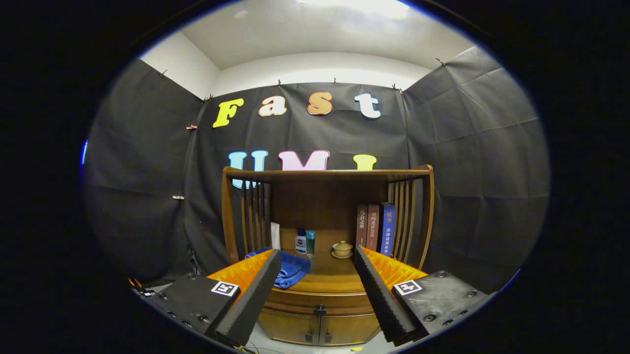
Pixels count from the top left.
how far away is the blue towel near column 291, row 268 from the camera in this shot approximately 454 millimetres
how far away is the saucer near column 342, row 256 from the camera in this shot approximately 626 millimetres
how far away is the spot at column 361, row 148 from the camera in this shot approximately 1294 millimetres
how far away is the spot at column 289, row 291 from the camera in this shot approximately 372 millimetres
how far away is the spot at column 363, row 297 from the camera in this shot approximately 339 millimetres
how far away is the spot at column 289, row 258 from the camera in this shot approximately 519 millimetres
